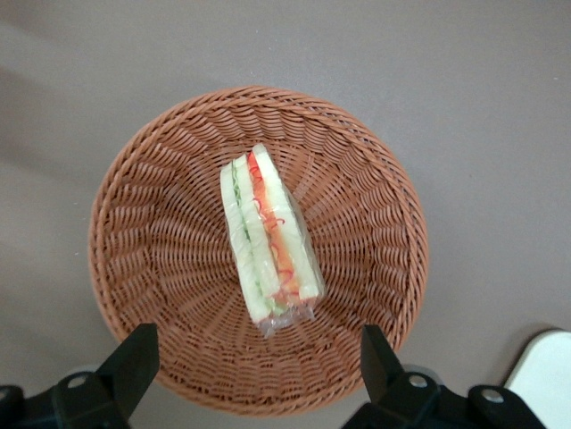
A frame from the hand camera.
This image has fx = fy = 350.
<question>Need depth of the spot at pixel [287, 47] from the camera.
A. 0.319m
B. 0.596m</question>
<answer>A. 0.319m</answer>
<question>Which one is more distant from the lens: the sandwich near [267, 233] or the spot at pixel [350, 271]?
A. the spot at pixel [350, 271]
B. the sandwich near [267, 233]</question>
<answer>A. the spot at pixel [350, 271]</answer>
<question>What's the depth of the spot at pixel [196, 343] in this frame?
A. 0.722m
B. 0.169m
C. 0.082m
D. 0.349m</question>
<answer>D. 0.349m</answer>
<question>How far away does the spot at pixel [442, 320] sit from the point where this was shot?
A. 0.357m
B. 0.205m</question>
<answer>A. 0.357m</answer>
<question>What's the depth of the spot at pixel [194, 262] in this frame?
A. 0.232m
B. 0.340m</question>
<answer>B. 0.340m</answer>
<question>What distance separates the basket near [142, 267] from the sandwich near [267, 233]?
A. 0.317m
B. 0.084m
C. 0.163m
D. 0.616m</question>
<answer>C. 0.163m</answer>
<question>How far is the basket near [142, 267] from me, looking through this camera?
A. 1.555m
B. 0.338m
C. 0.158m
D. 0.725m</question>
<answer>B. 0.338m</answer>
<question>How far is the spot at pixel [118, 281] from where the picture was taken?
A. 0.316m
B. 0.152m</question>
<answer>A. 0.316m</answer>
